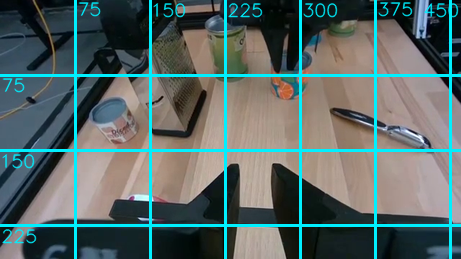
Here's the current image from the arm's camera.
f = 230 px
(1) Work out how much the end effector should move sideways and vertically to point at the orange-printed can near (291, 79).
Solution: 8.2 centimeters right and 0.7 centimeters up
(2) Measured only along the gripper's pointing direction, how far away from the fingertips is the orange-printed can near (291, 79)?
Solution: 28.1 centimeters
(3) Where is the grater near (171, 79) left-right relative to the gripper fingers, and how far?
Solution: 10.7 centimeters left
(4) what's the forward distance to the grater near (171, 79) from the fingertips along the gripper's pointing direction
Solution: 27.6 centimeters
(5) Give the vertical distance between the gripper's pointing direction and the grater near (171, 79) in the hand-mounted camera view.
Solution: 0.8 centimeters up
